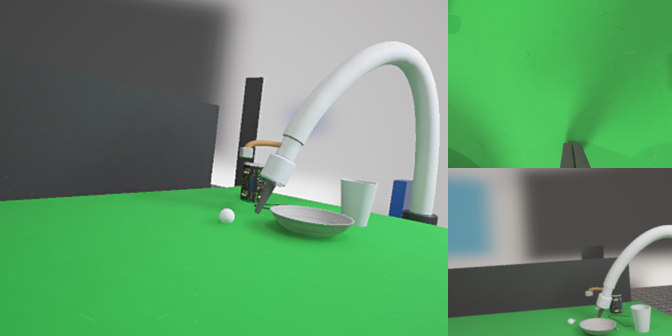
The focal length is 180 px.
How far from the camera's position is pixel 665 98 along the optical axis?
127 millimetres

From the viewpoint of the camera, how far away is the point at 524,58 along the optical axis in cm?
13.1

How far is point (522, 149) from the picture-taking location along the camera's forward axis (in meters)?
0.130

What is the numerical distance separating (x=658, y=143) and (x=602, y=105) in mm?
46

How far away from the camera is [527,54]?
130 mm

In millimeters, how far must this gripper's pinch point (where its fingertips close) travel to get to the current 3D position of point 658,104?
68

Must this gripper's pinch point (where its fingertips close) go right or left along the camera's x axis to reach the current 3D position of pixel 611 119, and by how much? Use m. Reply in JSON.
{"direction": "right", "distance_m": 0.028}

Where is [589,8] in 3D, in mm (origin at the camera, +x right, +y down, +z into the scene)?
(21, -53, 130)

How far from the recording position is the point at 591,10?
0.425 ft

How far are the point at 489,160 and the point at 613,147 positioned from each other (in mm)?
88

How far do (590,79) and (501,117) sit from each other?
0.069 meters

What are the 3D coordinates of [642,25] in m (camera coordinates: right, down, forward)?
(0.057, -0.041, 0.128)

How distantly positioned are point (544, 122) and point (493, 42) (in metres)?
0.067

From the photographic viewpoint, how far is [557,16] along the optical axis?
0.427 feet

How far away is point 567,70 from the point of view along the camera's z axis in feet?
0.425

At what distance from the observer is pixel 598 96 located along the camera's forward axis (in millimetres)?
129

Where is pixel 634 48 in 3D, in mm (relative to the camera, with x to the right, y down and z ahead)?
(52, -25, 128)

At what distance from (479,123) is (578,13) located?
0.345 ft

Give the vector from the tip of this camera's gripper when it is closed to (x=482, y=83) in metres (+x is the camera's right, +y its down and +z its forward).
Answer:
(-0.063, -0.045, 0.004)

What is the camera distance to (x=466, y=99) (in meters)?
0.131
